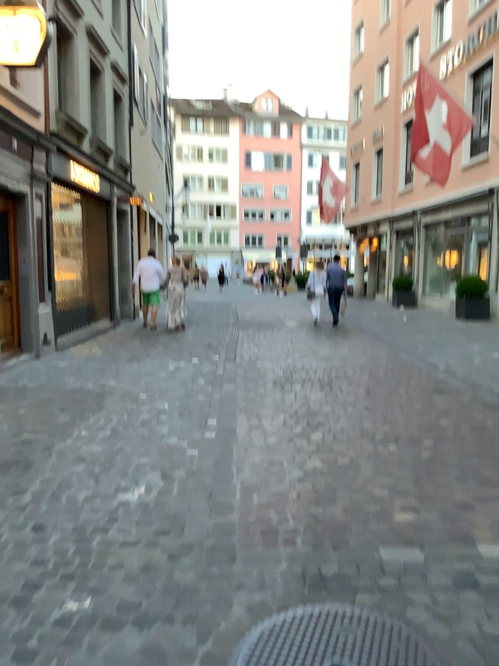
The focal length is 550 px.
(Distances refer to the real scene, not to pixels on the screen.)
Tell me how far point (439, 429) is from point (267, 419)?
1313 millimetres

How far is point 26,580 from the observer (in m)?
2.37

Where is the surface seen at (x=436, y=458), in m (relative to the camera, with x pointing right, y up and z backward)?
(1.21, -0.85, -3.54)

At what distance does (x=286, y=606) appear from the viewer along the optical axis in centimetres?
213

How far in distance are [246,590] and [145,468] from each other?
1.60 metres

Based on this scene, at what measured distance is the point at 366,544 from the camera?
2641 millimetres

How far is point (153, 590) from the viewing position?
230 cm

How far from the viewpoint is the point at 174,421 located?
4.71m

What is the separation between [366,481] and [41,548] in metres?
1.82

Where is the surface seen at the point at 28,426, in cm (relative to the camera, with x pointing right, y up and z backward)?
(-180, -83, -453)

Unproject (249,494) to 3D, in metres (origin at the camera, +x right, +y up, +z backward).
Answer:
(0.01, -0.97, -3.19)

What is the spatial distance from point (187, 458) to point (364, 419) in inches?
54.9

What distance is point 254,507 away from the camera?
305cm

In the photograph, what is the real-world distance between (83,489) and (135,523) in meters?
0.57

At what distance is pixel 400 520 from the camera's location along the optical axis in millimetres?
2879

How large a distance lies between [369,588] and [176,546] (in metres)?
0.93

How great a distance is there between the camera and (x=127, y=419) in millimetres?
4824

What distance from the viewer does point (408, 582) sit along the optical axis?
2.28 metres
